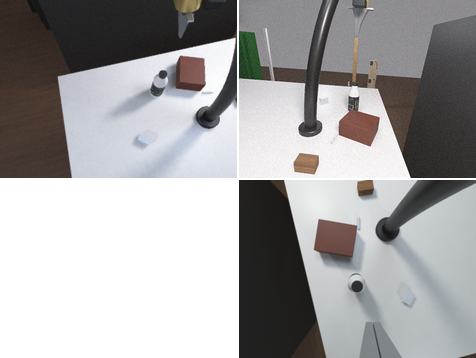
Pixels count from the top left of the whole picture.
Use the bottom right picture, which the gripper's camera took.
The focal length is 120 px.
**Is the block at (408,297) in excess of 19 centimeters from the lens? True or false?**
True

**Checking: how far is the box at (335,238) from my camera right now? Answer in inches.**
15.6 inches

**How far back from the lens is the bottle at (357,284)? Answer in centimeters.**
30.2 centimeters

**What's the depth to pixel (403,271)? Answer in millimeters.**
470 millimeters

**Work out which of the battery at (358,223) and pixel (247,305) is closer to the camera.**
The battery at (358,223)

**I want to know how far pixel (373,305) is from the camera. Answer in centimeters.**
46.7 centimeters

